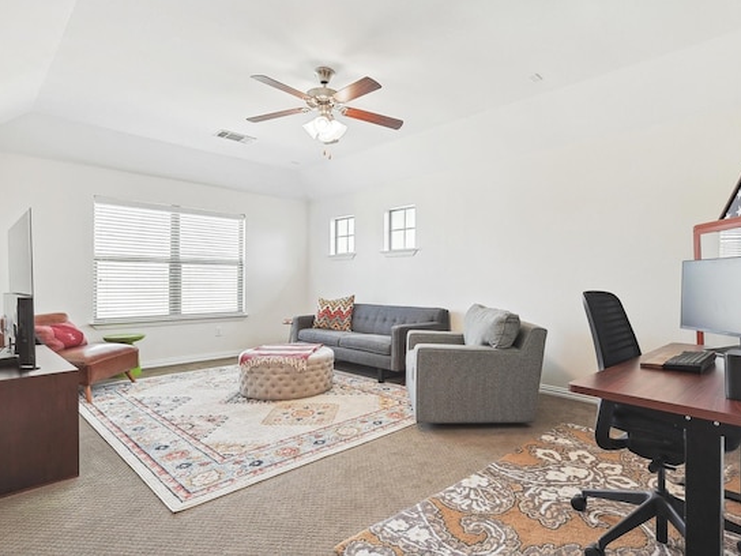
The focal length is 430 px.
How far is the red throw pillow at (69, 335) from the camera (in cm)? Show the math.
Edges: (56, 338), (81, 331)
Physical size ≈ 26.6 cm
Size in the image = √((81 - 56)² + (338 - 331)²) = 26 px
Depth = focal length · physical size / size in the image = 430 · 26.6 / 26 = 439.9 cm
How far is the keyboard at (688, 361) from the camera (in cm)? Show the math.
Edges: (662, 364), (714, 361)
Physical size ≈ 21.8 cm
Size in the image = √((714 - 662)² + (364 - 361)²) = 52 px
Depth = focal length · physical size / size in the image = 430 · 21.8 / 52 = 180.3 cm
